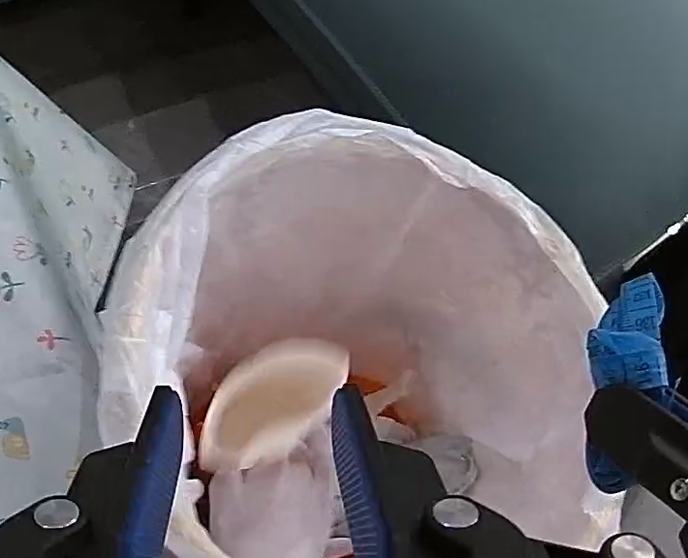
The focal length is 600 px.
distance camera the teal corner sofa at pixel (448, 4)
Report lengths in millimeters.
556 mm.
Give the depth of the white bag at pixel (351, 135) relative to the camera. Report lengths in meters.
0.310 m.
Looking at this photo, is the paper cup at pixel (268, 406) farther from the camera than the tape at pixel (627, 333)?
Yes.
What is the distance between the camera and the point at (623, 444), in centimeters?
13.8 cm.
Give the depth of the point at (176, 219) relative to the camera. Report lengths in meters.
0.250 m.
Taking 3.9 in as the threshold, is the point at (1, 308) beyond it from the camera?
Yes.
